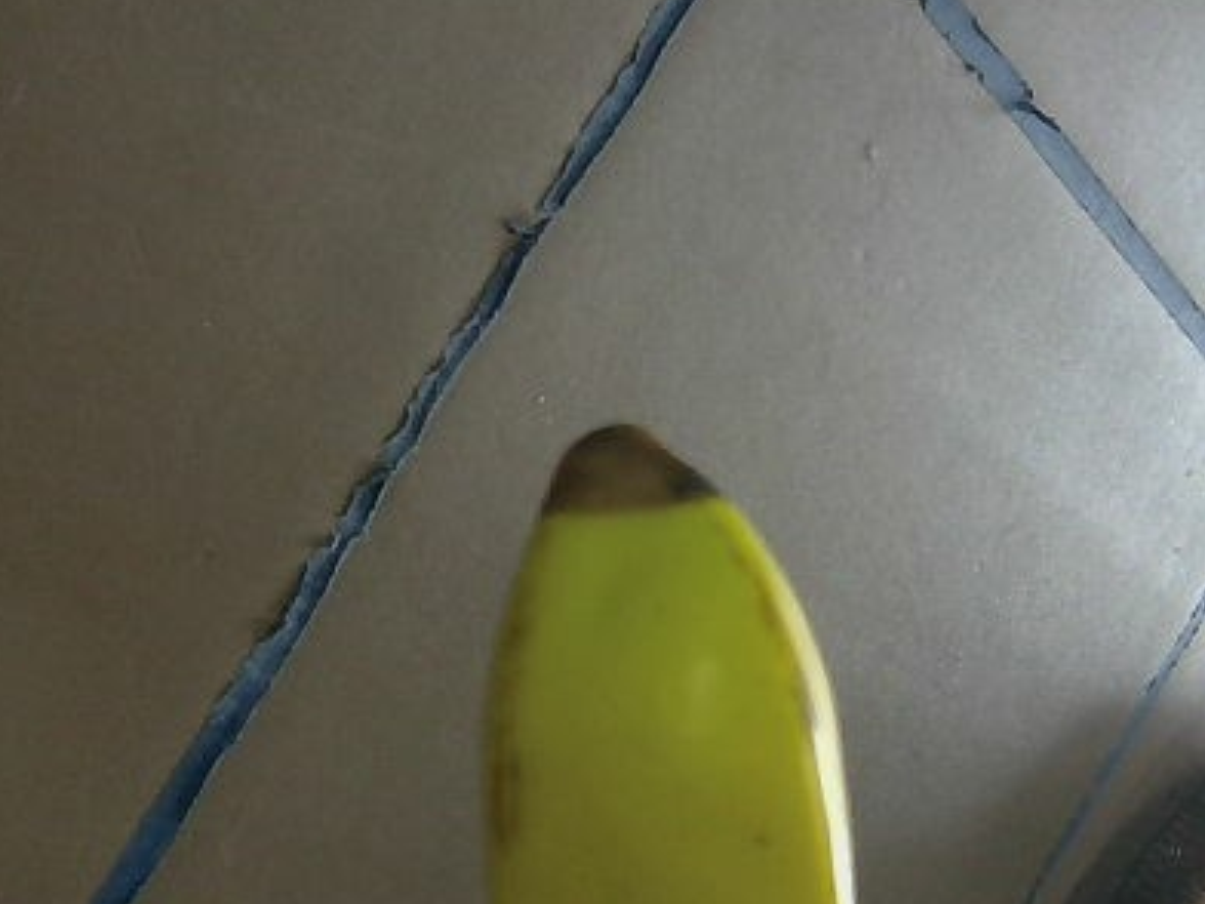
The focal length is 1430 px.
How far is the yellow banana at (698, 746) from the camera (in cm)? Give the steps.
True size ≈ 3.1 cm
Endpoints: (491, 755), (838, 741)
Apparent size = √((838 - 491)² + (755 - 741)²) = 347 px
Distance = focal length · true size / apparent size = 1430 · 3.1 / 347 = 12.8 cm
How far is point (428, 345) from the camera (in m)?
0.308
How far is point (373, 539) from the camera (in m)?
0.316
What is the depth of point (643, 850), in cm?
11.9
